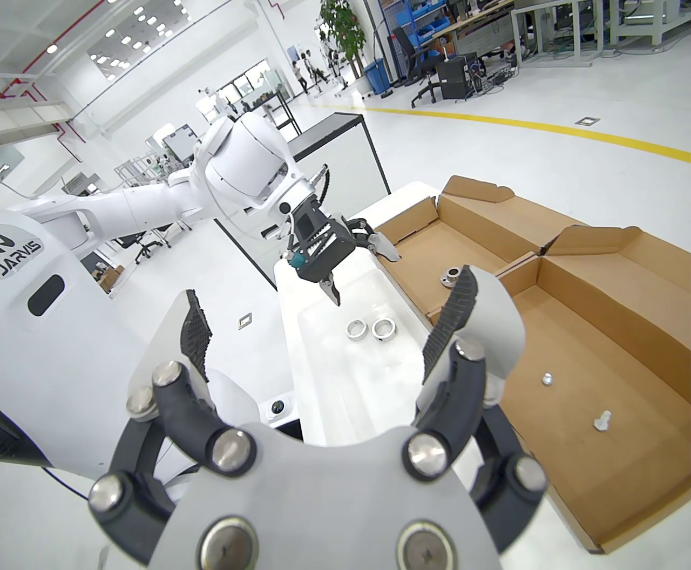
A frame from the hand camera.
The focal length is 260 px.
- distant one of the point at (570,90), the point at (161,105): the point at (161,105)
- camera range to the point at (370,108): 4.41 m
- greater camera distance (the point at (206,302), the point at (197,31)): the point at (197,31)
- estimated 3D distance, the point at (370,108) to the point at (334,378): 5.06 m
